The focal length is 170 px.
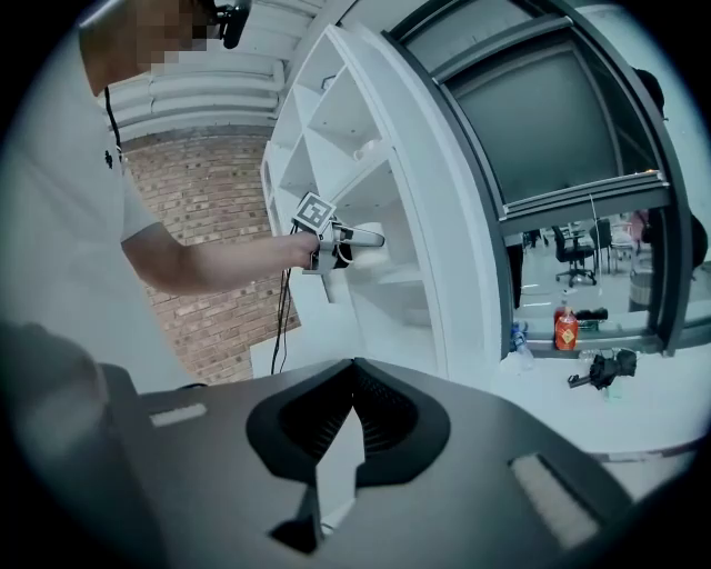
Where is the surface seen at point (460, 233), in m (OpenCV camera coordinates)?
(0.263, -0.118, 0.374)

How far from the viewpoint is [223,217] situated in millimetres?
966

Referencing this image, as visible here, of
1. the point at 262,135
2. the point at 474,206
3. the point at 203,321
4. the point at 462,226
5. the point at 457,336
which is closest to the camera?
the point at 457,336

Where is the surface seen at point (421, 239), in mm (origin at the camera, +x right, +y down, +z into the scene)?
(121, -75, 290)

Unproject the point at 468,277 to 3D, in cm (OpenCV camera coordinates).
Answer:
(28.7, -0.9, 38.1)

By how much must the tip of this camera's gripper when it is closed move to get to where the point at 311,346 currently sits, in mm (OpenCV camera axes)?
(-197, 250, 628)

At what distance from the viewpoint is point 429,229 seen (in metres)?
0.282

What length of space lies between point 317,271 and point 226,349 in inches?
43.06

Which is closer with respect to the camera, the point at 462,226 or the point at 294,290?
the point at 462,226

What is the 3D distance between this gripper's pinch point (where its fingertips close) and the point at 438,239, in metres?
0.282

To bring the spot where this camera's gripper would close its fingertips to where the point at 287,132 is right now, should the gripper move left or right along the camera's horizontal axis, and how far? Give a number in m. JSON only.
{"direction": "left", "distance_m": 0.388}

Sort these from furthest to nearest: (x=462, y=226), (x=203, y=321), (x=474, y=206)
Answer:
(x=203, y=321) > (x=474, y=206) > (x=462, y=226)

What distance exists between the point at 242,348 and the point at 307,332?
52.3 centimetres

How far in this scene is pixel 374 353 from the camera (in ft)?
1.750

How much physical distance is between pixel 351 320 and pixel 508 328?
2.715 feet

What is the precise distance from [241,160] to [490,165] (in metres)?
1.667

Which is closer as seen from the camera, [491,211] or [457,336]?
[457,336]

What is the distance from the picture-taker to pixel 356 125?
0.512 metres

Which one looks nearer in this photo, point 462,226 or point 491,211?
point 462,226

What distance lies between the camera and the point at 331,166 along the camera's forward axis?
523 mm

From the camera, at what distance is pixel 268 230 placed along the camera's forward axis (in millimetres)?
1157

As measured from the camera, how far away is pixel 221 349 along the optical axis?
899 millimetres

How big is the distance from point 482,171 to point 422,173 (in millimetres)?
567

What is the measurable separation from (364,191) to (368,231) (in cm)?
18.5

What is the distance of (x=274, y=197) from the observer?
2.745ft

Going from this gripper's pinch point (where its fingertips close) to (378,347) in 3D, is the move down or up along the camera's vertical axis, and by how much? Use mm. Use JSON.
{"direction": "down", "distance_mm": 181}

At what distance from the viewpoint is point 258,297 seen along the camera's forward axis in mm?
1086
